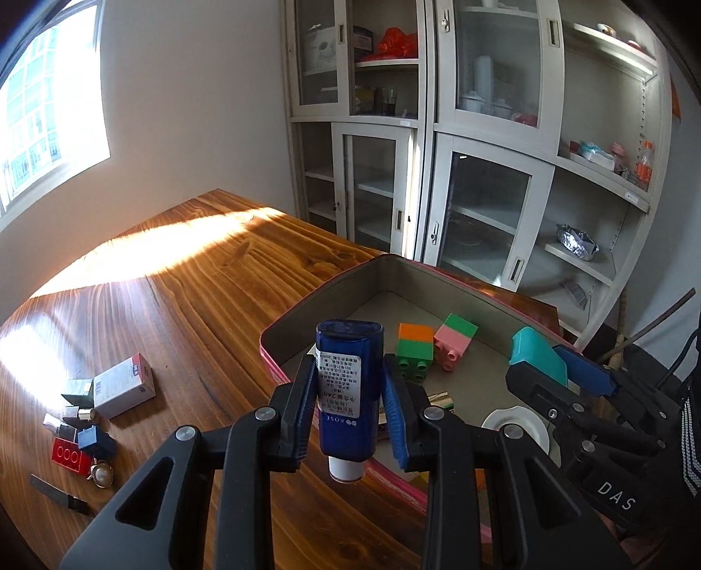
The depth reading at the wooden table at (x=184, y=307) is 31.0 cm.
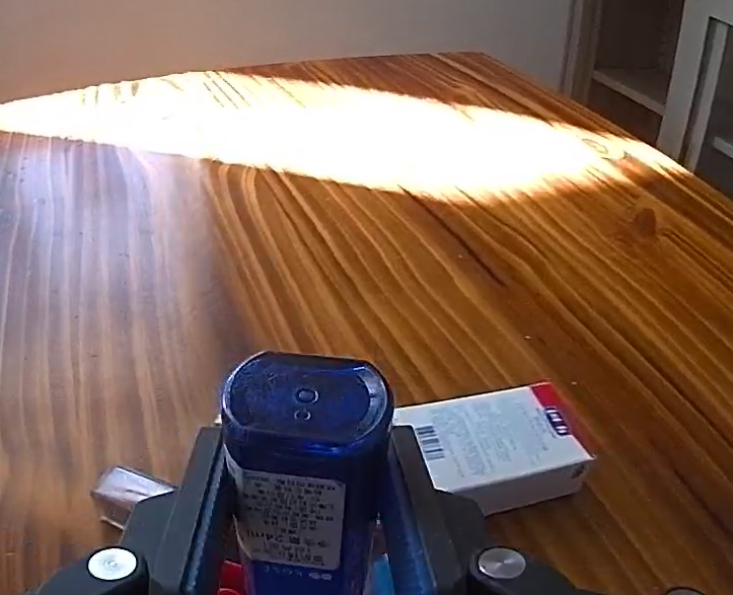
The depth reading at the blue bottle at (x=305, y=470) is 9.8 cm.
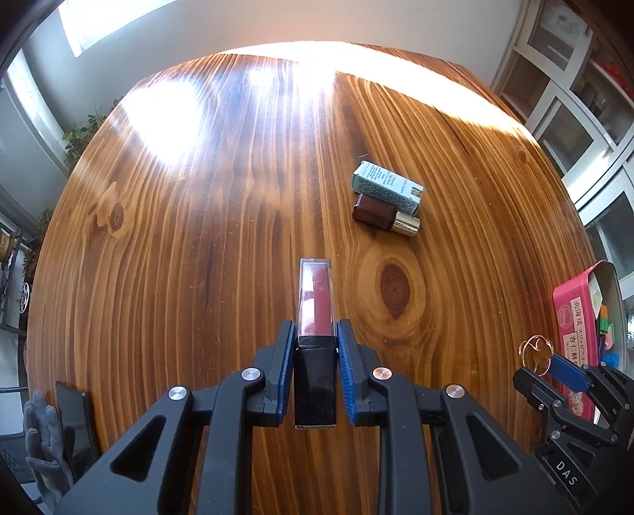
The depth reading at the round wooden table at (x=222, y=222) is 21.4 cm.
